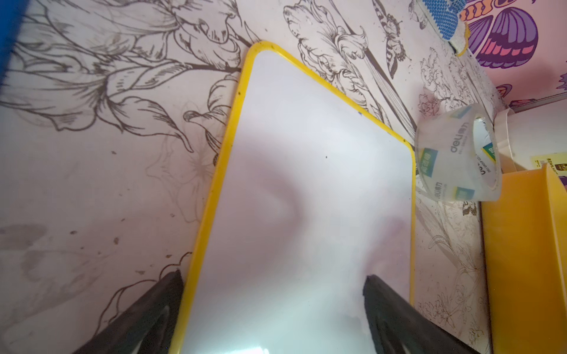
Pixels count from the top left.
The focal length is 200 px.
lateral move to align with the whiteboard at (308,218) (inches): right 1
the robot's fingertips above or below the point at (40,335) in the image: above
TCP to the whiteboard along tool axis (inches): 2
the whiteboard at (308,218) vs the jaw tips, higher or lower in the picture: higher
